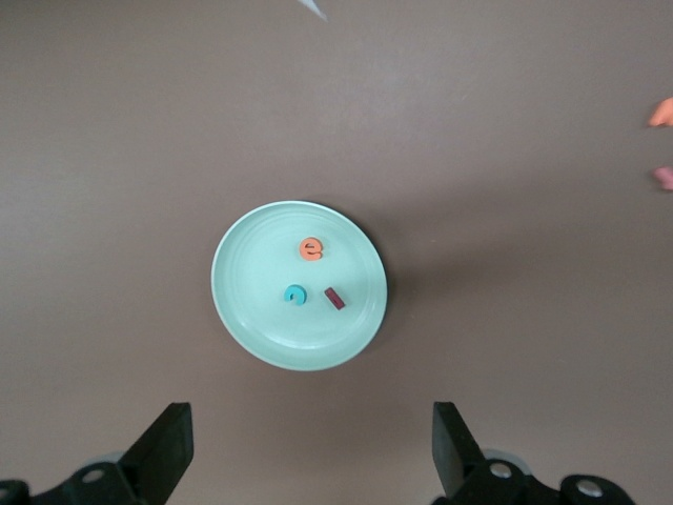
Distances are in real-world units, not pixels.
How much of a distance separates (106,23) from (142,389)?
0.440 meters

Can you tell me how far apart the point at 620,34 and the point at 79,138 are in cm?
56.8

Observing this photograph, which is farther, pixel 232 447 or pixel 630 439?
pixel 232 447

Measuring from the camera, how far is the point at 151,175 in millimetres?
462

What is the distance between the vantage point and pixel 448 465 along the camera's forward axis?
0.419ft

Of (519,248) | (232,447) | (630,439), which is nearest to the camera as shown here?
(519,248)

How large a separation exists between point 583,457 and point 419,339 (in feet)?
0.818

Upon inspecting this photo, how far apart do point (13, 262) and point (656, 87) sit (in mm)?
746

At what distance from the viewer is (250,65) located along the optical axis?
0.419 metres

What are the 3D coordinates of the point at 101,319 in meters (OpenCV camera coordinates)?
(-0.307, 0.080, 0.521)

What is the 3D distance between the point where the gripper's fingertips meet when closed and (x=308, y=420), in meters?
0.388

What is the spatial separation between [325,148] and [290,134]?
0.132 ft

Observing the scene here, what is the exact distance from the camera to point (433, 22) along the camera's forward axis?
1.274 ft

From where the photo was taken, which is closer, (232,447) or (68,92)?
(68,92)

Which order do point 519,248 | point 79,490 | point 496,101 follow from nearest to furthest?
point 79,490, point 496,101, point 519,248

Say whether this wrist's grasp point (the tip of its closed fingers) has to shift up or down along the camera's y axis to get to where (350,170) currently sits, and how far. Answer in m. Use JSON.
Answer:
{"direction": "up", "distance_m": 0.154}

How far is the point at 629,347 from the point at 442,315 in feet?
0.681

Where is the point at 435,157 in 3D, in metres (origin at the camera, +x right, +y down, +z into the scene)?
(0.099, -0.103, 0.420)

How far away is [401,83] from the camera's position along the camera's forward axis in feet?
1.332

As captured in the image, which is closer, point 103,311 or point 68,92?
point 68,92

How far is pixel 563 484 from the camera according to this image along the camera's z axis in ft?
0.328

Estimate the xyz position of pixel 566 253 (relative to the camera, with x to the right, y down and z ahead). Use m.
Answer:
(0.240, -0.004, 0.429)

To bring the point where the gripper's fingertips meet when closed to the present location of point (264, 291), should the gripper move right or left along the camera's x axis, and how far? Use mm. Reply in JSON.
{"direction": "left", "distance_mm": 78}

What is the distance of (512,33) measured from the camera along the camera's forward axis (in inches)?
15.07

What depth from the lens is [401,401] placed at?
1.636 feet

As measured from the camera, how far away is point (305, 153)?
1.428 feet

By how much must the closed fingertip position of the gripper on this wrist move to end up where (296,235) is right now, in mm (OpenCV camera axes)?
(-38, -87, 290)
